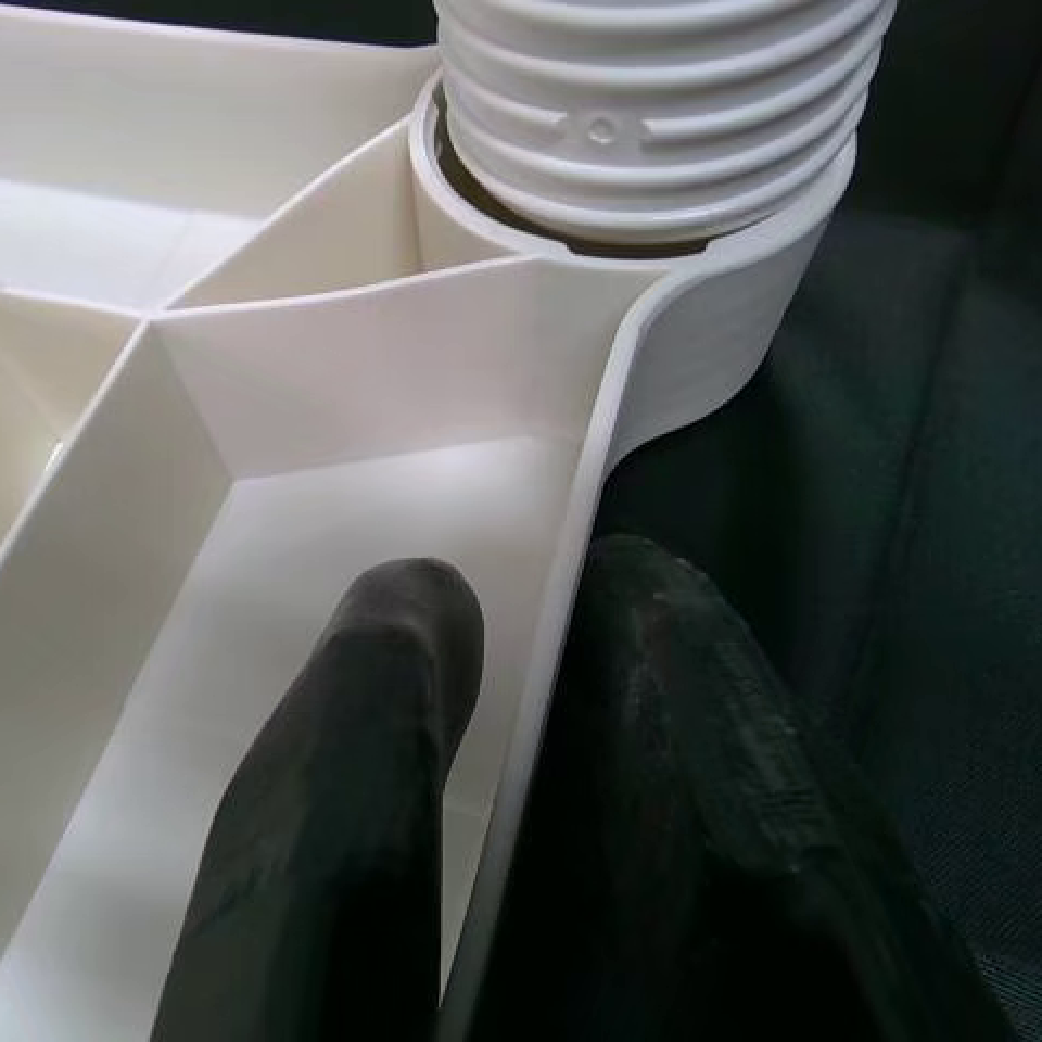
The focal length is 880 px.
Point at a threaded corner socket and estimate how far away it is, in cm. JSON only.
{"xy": [645, 131], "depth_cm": 9.2}
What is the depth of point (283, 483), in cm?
15.2
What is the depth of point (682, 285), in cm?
10.1
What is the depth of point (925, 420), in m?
0.134
